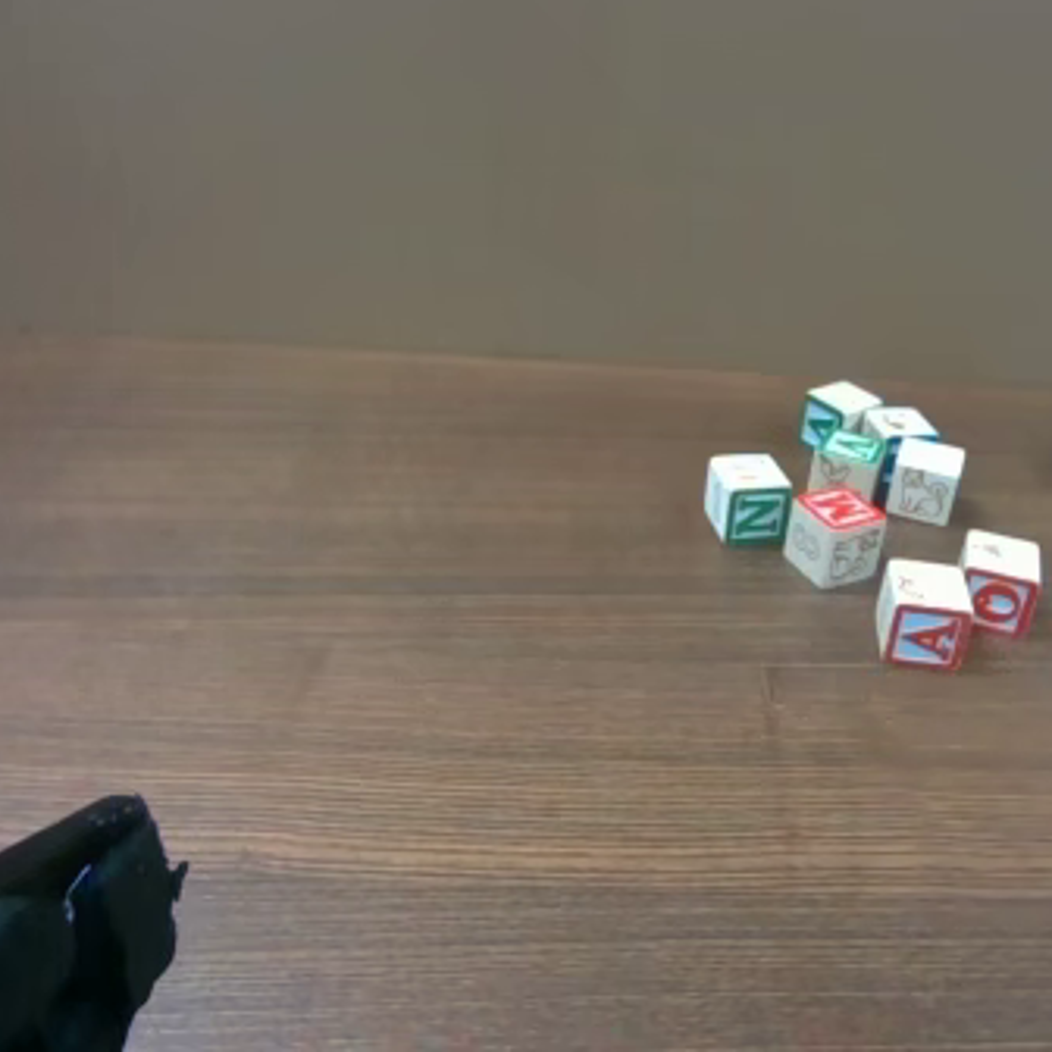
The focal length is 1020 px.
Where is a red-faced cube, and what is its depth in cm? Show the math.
Pixel: (997, 555)
Edge pixels: (1001, 536), (1001, 634)
Apparent size = 634 - 536 = 98 px
True size ~ 4.0 cm
Depth = focal length * true size / apparent size = 1020 * 4.0 / 98 = 41.6 cm
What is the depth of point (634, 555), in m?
0.44
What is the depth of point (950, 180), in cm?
57.7
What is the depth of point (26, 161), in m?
0.55
